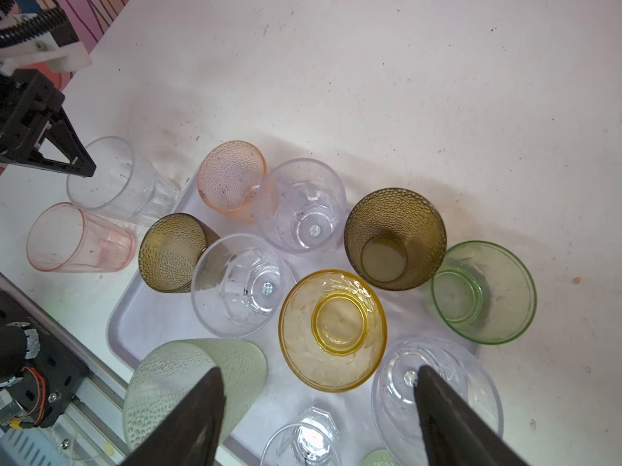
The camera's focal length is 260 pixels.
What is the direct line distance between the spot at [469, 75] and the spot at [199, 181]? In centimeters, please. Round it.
About 36 cm

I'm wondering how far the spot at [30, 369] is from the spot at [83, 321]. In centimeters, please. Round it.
About 7 cm

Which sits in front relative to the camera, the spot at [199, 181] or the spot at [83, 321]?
The spot at [199, 181]

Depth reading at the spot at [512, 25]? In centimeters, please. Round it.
About 34 cm

